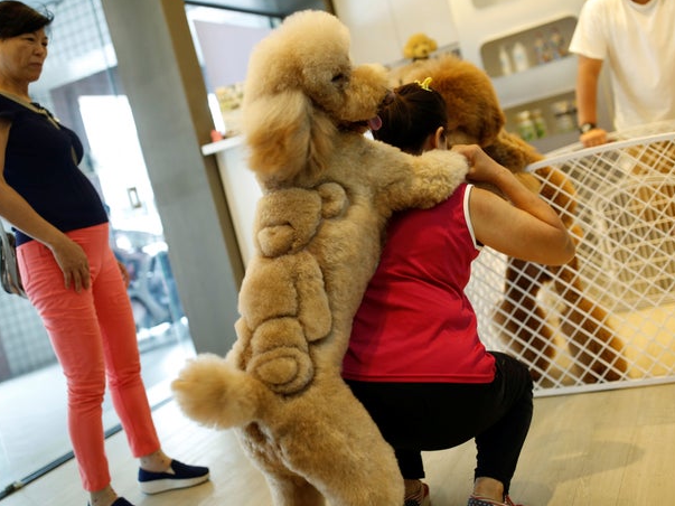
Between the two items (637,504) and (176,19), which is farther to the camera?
(176,19)

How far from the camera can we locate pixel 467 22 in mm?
3860

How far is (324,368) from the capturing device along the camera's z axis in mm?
1127

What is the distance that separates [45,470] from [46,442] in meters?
0.25

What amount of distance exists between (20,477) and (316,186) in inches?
79.0

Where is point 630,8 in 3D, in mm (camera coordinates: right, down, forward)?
(1108, -924, 2748)

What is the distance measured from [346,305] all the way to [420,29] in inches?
134

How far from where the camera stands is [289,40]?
3.77 feet

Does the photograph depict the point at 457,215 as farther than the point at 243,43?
No

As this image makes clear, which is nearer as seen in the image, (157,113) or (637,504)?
(637,504)

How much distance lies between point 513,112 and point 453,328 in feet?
9.98

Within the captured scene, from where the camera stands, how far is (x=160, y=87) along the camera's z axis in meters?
3.09

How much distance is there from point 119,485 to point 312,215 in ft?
5.00

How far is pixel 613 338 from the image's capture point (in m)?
2.12

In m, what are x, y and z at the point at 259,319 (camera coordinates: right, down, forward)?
(-0.12, 0.10, 1.13)

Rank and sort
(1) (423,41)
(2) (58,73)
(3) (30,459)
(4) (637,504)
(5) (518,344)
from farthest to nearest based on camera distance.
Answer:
(1) (423,41), (2) (58,73), (3) (30,459), (5) (518,344), (4) (637,504)

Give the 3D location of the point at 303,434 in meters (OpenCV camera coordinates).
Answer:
(-0.05, 0.28, 1.09)

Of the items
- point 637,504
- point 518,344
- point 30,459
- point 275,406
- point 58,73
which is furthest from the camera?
point 58,73

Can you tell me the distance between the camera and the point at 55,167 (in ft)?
6.13

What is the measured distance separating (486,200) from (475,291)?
998 millimetres

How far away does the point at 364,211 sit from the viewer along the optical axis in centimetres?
120

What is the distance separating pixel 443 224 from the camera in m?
1.24

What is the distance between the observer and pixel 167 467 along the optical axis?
2.10 meters
